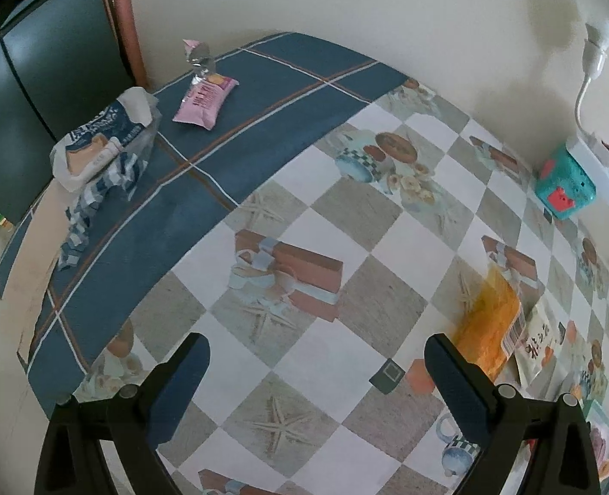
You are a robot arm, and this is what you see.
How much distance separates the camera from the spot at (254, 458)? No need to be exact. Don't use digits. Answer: fourteen centimetres
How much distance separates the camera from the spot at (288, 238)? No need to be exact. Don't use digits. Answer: twenty-two centimetres
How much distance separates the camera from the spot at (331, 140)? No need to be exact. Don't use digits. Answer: twenty-seven centimetres
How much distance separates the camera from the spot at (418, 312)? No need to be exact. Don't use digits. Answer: twenty centimetres
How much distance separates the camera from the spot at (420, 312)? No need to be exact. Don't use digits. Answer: twenty centimetres
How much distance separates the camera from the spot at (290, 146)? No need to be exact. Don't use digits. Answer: twenty-six centimetres
